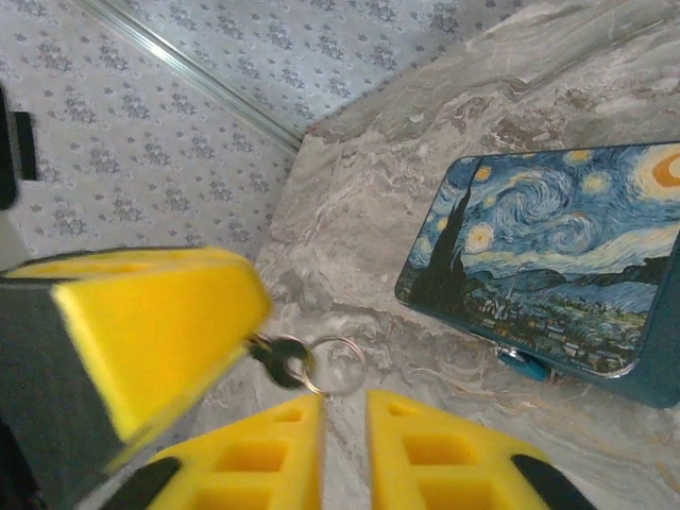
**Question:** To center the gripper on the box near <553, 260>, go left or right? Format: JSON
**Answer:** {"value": "right"}

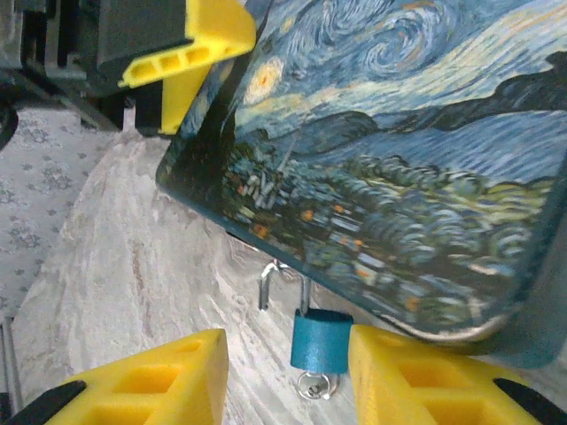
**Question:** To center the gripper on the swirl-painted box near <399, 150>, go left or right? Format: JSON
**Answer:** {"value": "right"}

